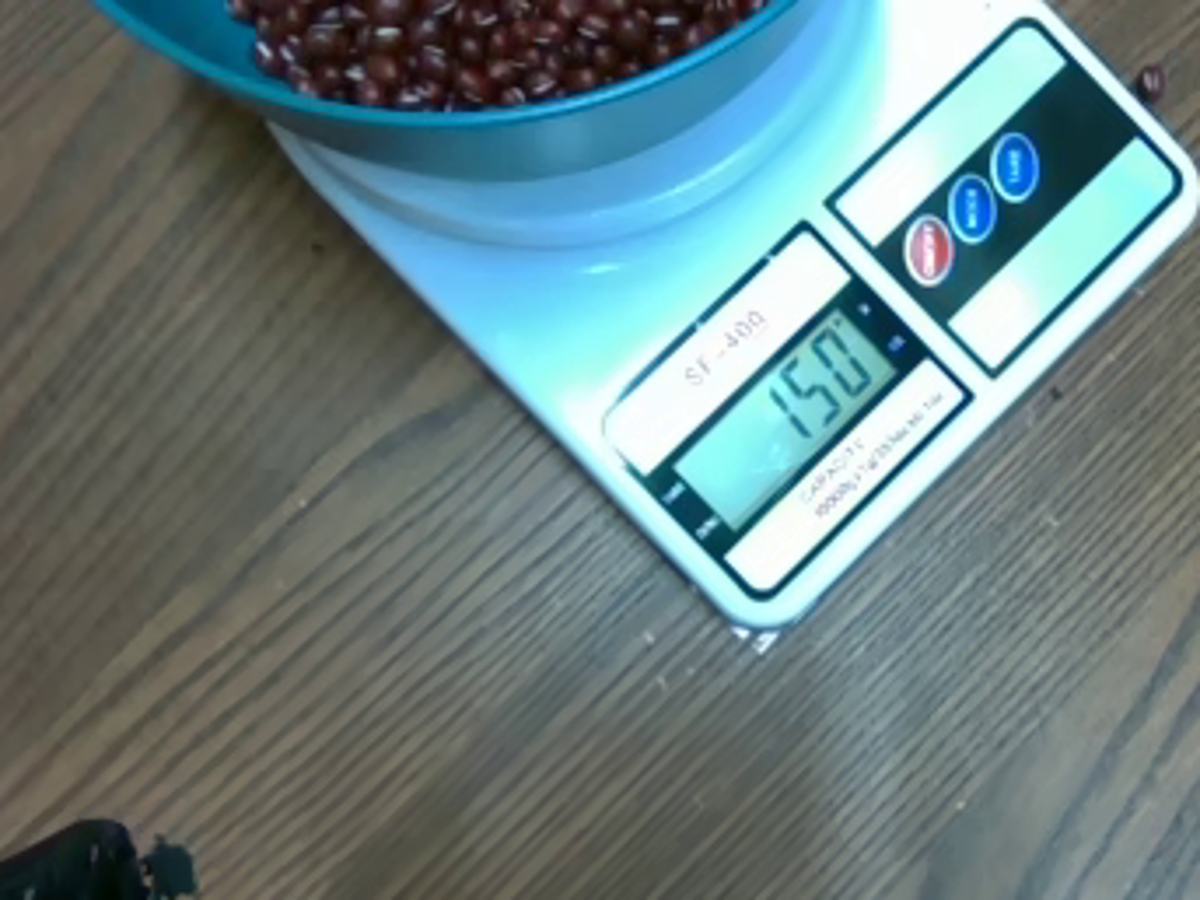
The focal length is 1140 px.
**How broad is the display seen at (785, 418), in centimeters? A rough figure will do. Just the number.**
2

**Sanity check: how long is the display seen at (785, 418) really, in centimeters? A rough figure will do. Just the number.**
5

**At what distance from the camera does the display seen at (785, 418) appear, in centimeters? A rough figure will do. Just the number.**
25

